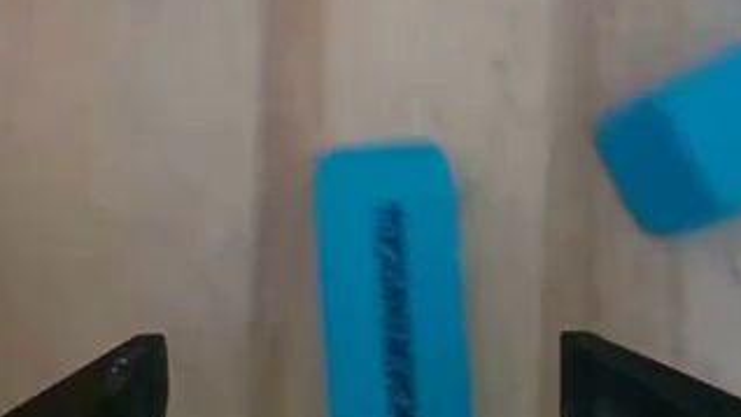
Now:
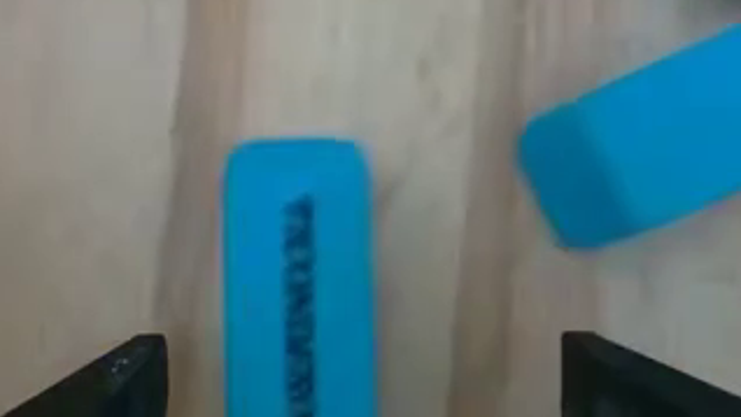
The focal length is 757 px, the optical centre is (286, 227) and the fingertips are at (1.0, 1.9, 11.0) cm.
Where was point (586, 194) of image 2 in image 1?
[666, 183]
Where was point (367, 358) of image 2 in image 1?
[462, 355]
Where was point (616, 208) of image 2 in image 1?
[697, 196]
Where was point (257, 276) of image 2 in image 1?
[351, 276]
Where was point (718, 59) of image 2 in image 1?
out of view
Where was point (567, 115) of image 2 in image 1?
[644, 106]
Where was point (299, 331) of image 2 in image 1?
[400, 334]
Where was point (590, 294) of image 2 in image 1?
[675, 284]
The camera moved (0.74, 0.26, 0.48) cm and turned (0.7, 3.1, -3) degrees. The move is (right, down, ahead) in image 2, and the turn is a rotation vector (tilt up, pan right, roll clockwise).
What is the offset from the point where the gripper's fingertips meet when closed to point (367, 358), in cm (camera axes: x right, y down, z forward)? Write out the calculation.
Same point in image 1: (462, 355)
Lens distortion: small
With the camera's turn undone = (462, 355) rotated by (-0.7, -3.1, 3) degrees = (413, 371)
Disparity in x = 413 - 367 = 46 px
Pixels from centre = 413 - 286 = 127 px
Depth = (focal length * move right - pixels from centre * move ahead) / disparity = (757 * 0.74 - 127 * 0.48) / 46 = (560.18 - 60.96) / 46 = 499.22 / 46 = 10.9 cm
Right of the camera = (x - centre x) * depth / focal length = (367 - 286) * 10.9 / 757 = 1.2 cm
Down from the camera = (y - centre y) * depth / focal length = (358 - 227) * 10.9 / 757 = 1.9 cm
Offset = (right, down, depth) - fingertips = (1.2, 1.9, 10.9) - (1.0, 1.9, 11.0) = (0.2, 0.0, -0.1) cm
Is that point where the fingertips would close? yes
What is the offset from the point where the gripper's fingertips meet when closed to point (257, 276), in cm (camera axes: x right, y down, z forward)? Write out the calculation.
Same point in image 1: (351, 276)
Lens distortion: small
With the camera's turn undone = (351, 276) rotated by (-0.7, -3.1, 3) degrees = (307, 287)
Disparity in x = 307 - 257 = 50 px
Pixels from centre = 307 - 286 = 21 px
Depth = (focal length * move right - pixels from centre * move ahead) / disparity = (757 * 0.74 - 21 * 0.48) / 50 = (560.18 - 10.08) / 50 = 550.1 / 50 = 11.0 cm
Right of the camera = (x - centre x) * depth / focal length = (257 - 286) * 11.0 / 757 = -0.4 cm
Down from the camera = (y - centre y) * depth / focal length = (276 - 227) * 11.0 / 757 = 0.7 cm
Offset = (right, down, depth) - fingertips = (-0.4, 0.7, 11.0) - (1.0, 1.9, 11.0) = (-1.4, -1.2, 0.0) cm
Is that point where the fingertips would close? maybe
